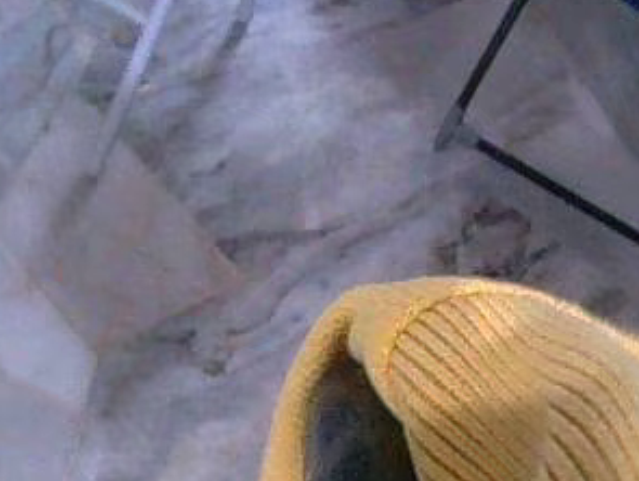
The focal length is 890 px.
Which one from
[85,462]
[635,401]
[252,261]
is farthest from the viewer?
[252,261]

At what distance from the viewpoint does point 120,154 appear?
1.060 m

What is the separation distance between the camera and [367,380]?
0.074 metres

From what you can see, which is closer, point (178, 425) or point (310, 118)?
point (178, 425)

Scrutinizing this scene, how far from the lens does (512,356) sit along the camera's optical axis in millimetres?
73

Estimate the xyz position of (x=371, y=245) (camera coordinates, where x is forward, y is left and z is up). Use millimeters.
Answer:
(1094, -65, -9)

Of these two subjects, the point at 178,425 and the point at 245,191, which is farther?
the point at 245,191

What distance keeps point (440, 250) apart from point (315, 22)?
42.5 centimetres

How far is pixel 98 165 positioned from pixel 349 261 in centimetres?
30.8

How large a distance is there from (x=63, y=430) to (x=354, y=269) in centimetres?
39.0

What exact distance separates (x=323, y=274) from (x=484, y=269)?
23.1 cm

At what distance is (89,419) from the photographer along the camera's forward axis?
84.5cm

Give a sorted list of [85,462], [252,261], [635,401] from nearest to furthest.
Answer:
[635,401], [85,462], [252,261]

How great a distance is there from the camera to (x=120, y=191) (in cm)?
102.5

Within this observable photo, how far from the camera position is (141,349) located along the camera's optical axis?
904 mm

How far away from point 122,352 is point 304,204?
0.315 metres

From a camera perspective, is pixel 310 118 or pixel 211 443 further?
pixel 310 118

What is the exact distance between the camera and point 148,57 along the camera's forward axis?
0.986 meters

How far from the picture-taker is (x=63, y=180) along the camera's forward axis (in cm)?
101.1

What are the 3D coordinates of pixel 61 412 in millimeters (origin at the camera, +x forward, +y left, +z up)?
(842, 245, -165)

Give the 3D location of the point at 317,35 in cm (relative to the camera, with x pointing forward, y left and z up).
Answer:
(132.9, 0.1, 29.4)

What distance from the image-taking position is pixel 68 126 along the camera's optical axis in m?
1.064

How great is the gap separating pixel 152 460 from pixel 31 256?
25.7 cm
